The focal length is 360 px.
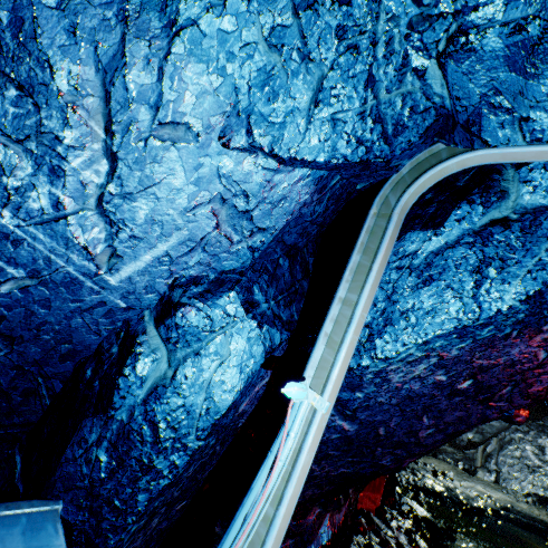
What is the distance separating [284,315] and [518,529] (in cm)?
1199

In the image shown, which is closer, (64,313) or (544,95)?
(544,95)

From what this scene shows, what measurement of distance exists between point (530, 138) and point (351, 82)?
107 centimetres

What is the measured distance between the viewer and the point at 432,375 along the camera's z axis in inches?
97.0

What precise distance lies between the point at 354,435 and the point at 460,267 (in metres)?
1.70

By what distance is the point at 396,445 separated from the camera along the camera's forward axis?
3.17m

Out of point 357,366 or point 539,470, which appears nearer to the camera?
point 357,366

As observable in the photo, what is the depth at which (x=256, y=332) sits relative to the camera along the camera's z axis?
245 centimetres

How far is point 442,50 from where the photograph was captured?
1.71 m

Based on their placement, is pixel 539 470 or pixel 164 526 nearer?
pixel 164 526

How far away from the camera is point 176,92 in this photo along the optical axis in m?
1.71

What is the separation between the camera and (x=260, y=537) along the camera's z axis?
1996 millimetres

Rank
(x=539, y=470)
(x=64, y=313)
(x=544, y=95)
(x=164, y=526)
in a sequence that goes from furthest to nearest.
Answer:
1. (x=539, y=470)
2. (x=164, y=526)
3. (x=64, y=313)
4. (x=544, y=95)

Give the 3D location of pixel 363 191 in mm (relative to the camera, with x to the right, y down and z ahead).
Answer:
(680, -631, 2623)

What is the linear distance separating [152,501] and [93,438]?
1.81 feet

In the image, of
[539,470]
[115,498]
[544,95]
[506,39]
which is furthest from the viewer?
[539,470]

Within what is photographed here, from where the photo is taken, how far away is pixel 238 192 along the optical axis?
7.00 ft

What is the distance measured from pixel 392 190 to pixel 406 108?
528mm

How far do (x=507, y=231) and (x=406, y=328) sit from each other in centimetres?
83

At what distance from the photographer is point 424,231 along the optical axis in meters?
2.24

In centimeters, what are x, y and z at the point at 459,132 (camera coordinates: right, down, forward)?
(111, -85, 202)

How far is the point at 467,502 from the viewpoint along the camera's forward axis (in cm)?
1065

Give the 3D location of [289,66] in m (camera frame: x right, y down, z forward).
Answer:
(0.08, -1.06, 1.75)
